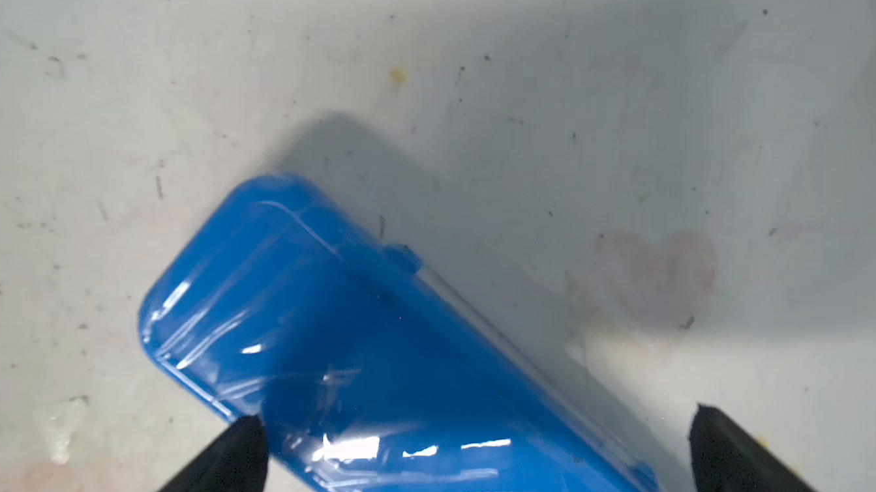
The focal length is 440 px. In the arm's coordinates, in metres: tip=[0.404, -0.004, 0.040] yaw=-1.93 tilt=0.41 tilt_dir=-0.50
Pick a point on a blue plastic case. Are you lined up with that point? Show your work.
Blue plastic case: at (410, 384)
Where the gripper would land: (465, 421)
Offset right in the picture ≈ -0.013 m
Offset up in the picture ≈ 0.008 m
Picture right, in the arm's axes = (cos(yaw), sin(yaw)) = (cos(-1.93), sin(-1.93)) = (-0.352, -0.936)
Picture up, in the arm's axes = (-sin(yaw), cos(yaw)) = (0.936, -0.352)
Move = offset right · picture right + offset up · picture up = -0.013 · (-0.352, -0.936) + 0.008 · (0.936, -0.352) = (0.012, 0.009) m
New position = tip + move = (0.404, -0.004) + (0.012, 0.009) = (0.416, 0.005) m
Length of the move = √(0.012² + 0.009²) = 0.015 m
Lined up (within 0.02 m)? 0.015 < 0.02, so yes
